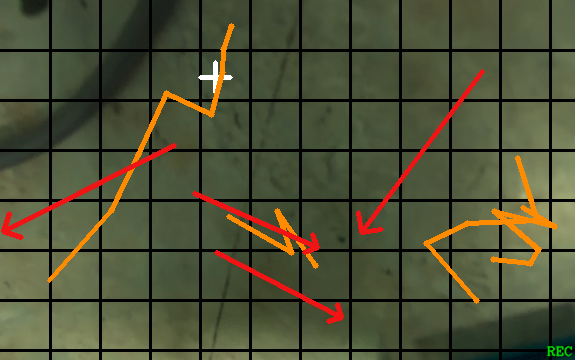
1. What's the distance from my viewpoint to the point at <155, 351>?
~0.110 metres
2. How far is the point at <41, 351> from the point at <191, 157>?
~0.074 metres
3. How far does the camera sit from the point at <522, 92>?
~0.069 metres
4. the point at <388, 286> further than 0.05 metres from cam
yes
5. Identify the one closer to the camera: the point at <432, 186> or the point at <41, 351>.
the point at <432, 186>
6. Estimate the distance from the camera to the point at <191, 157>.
~0.085 metres
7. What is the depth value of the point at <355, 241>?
~0.086 metres
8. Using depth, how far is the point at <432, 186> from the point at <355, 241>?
~0.018 metres
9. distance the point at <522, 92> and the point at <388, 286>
~0.041 metres
